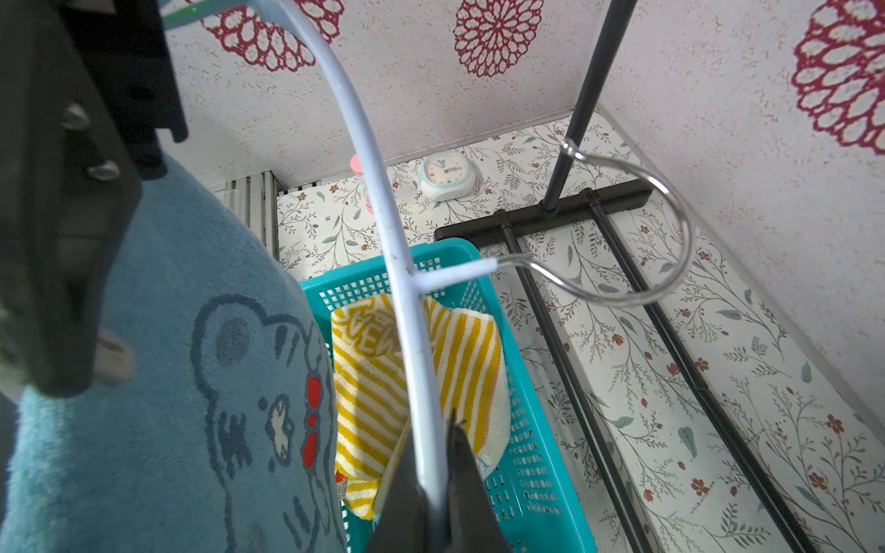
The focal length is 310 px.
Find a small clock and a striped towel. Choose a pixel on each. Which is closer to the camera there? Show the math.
Small clock: at (447, 175), depth ≈ 58.1 cm
Striped towel: at (465, 340), depth ≈ 32.9 cm
Compare the depths: 32.9 < 58.1
Answer: striped towel
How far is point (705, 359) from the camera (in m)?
0.43
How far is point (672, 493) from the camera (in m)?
0.36
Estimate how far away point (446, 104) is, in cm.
65.2
